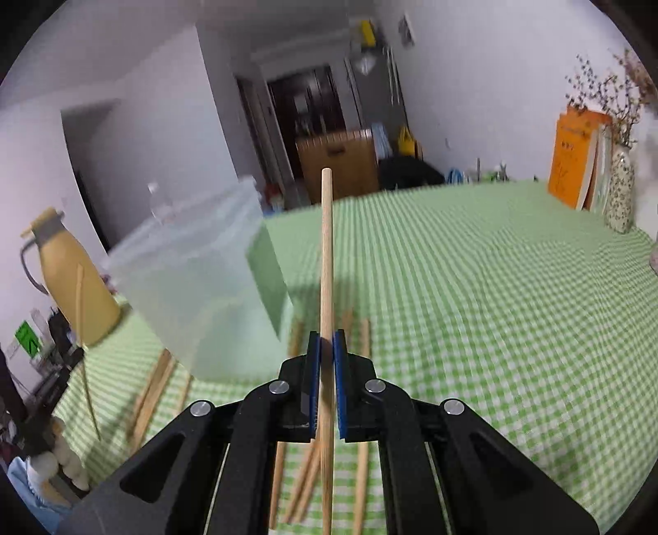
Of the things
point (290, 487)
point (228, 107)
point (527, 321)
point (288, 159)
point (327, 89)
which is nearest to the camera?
point (290, 487)

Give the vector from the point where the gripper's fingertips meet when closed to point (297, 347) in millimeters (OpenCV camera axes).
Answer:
(-35, 48, 147)

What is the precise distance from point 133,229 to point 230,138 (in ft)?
6.821

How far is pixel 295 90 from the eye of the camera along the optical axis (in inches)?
145.51

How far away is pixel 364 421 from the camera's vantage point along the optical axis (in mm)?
65

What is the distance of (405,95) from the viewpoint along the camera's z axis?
2.169m

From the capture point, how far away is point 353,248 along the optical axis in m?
0.435

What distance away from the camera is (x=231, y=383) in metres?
0.249

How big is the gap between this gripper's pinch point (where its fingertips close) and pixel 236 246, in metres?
0.107

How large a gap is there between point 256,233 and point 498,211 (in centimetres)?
47.6

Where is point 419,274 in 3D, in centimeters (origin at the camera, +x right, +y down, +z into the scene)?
(12.6, 0.3, 33.3)

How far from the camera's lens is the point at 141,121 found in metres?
2.073

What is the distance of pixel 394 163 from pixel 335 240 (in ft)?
5.088

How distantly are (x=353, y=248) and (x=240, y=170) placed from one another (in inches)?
105.53

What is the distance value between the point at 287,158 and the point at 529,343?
15.869ft

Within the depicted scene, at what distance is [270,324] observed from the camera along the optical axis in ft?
0.767

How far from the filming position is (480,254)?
0.331m

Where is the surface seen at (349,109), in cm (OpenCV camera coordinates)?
(39.9, -291.6, 385.5)

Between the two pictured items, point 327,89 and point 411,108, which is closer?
point 411,108

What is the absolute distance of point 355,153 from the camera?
115.3 centimetres

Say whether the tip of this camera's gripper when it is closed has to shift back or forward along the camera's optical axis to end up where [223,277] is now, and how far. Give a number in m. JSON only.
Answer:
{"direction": "forward", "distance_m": 0.053}

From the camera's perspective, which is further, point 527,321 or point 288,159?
point 288,159

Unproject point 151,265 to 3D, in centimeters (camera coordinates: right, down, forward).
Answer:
(-14.1, -0.6, 16.8)

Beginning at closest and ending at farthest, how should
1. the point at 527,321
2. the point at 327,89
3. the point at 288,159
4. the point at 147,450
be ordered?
1. the point at 147,450
2. the point at 527,321
3. the point at 327,89
4. the point at 288,159

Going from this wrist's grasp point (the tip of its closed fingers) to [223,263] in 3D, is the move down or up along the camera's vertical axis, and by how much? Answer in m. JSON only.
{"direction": "up", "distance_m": 0.043}

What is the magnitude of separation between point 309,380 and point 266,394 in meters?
0.016

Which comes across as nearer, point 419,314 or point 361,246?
point 419,314
